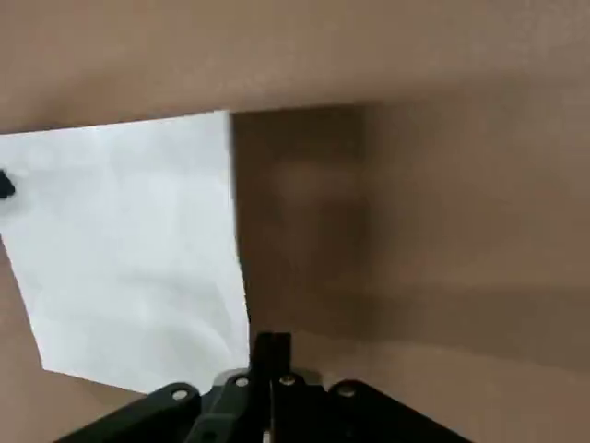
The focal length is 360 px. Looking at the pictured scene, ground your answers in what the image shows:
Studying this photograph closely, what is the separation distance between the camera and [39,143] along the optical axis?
0.23 m

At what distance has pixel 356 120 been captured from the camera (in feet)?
0.49

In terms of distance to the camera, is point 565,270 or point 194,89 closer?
point 565,270

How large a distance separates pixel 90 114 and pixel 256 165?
11.4cm

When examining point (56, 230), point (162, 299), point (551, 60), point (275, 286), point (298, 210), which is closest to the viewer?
point (551, 60)

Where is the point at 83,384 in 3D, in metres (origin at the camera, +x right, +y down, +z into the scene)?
(-0.197, 0.149, 0.327)

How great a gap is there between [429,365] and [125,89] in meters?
0.22

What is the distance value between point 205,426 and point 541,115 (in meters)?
0.14

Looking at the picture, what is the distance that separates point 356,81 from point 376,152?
0.099 feet

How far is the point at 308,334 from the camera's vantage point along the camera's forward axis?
199 mm

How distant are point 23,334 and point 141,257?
8.50 inches

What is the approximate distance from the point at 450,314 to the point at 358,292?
43 mm

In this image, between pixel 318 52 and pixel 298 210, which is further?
pixel 298 210

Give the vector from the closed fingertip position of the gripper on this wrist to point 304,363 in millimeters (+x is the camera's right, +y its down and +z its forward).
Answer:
(13, 27, 52)

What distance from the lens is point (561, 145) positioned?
0.13 metres

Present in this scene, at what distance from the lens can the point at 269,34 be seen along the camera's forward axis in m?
0.15

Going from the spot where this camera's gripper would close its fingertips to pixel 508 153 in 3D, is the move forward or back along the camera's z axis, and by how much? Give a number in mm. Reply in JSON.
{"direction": "back", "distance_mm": 23}

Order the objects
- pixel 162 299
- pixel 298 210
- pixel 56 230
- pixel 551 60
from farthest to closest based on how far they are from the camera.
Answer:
pixel 56 230
pixel 162 299
pixel 298 210
pixel 551 60

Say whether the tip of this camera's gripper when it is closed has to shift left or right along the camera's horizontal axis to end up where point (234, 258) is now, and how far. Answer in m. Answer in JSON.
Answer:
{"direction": "left", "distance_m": 0.026}

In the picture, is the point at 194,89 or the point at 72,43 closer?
the point at 194,89

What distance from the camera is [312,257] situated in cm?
18.2

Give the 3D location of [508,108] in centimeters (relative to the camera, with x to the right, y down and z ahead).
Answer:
(7.7, -4.2, 12.8)

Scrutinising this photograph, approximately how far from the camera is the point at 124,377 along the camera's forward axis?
0.952ft

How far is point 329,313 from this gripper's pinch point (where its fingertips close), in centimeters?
4.3

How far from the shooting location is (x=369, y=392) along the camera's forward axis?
0.10m

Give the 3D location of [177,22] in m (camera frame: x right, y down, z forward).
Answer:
(-0.057, -0.096, 0.170)

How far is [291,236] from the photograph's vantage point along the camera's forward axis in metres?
0.18
